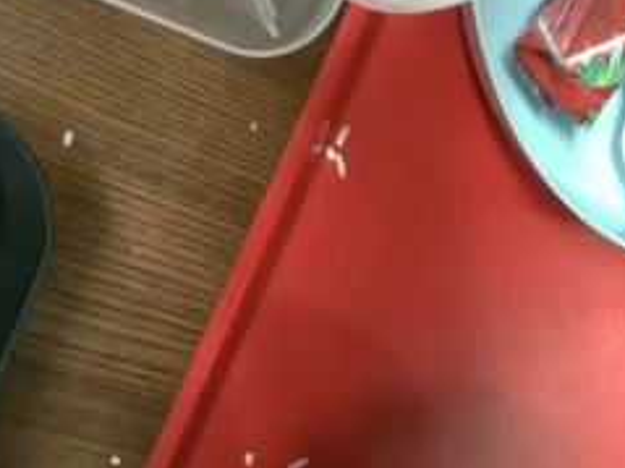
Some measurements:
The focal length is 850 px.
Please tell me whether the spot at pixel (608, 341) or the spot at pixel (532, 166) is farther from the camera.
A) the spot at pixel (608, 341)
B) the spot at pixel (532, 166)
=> A
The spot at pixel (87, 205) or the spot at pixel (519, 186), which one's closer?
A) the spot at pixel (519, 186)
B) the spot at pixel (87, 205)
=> B
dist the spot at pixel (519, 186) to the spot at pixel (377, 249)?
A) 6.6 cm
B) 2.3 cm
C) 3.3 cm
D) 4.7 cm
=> D
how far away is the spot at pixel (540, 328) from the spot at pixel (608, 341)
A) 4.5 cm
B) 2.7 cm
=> B
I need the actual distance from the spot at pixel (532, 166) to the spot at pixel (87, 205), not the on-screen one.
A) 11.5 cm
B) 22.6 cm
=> A
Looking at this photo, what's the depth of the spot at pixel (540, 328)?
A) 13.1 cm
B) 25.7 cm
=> B
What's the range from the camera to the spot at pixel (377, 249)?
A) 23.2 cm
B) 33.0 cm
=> A
